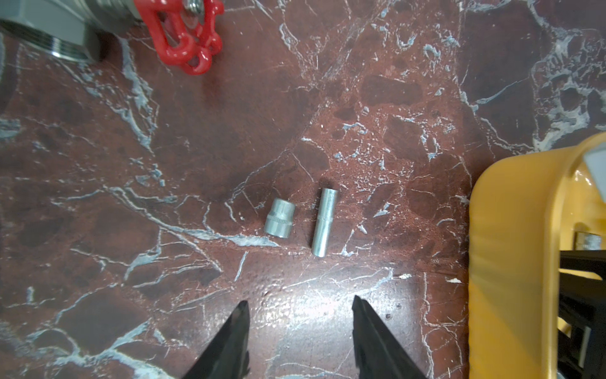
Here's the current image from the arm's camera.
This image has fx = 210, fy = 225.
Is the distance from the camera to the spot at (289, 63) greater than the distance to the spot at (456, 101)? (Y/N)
N
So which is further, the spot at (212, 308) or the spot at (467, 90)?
spot at (467, 90)
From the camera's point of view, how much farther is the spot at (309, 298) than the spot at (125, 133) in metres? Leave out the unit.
0.027
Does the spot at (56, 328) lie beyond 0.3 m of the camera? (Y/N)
N
